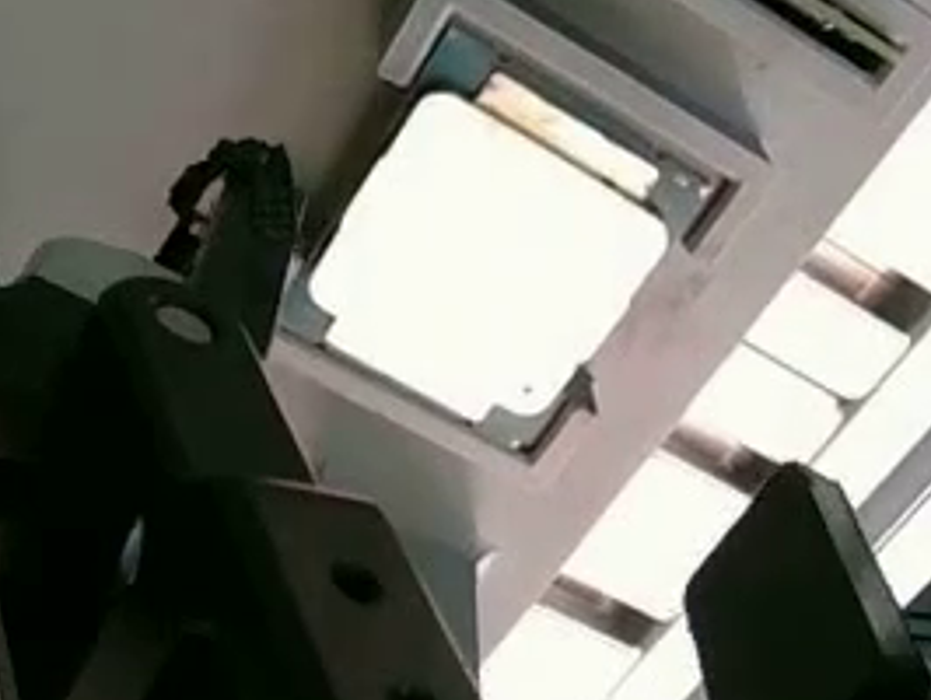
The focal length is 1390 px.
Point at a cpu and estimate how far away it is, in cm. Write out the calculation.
Position in the image: (488, 260)
Opposite edges: (353, 196), (599, 344)
Size in pixels = √((599 − 353)² + (344 − 196)²) = 287 px
Physical size ≈ 4.3 cm
Depth = focal length × physical size / size in pixels = 1390 × 4.3 / 287 = 20.8 cm
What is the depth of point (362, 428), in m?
0.238
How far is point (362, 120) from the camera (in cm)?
21.0
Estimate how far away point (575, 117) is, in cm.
19.6
